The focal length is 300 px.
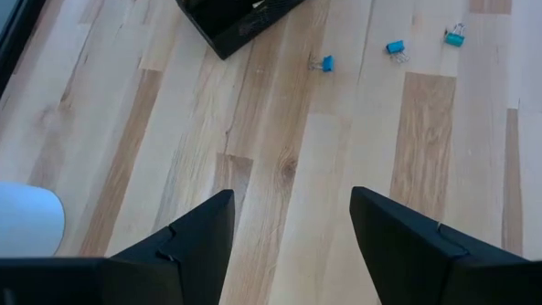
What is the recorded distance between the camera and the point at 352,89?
0.30 metres

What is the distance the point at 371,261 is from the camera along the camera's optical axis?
9.1cm

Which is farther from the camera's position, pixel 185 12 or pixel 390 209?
pixel 185 12

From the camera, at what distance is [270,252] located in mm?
274

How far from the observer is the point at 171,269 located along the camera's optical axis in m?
0.06

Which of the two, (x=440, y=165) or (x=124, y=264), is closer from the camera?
(x=124, y=264)

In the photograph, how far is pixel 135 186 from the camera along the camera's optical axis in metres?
0.32

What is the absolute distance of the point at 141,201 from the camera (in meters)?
0.31

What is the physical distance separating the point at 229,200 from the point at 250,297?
20.6 cm

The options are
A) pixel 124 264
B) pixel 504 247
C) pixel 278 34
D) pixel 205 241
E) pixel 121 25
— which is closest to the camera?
pixel 124 264

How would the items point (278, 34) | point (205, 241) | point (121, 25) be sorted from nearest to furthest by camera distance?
point (205, 241) < point (278, 34) < point (121, 25)

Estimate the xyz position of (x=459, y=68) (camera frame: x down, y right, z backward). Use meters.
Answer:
(-0.082, 0.183, -0.287)

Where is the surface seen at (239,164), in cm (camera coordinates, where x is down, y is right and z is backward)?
(1.3, -3.3, -30.2)

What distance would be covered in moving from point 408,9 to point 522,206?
217mm

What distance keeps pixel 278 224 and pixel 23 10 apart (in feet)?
1.49

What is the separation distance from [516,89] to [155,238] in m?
0.34

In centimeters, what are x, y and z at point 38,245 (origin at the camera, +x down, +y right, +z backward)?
(9.3, -23.2, -29.0)

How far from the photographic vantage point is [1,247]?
10.10 inches

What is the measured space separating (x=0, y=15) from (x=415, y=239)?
571mm

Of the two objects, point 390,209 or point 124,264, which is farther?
point 390,209

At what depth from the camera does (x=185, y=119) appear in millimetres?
326

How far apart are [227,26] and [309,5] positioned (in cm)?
9.9

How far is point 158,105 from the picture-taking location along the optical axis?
0.34 meters
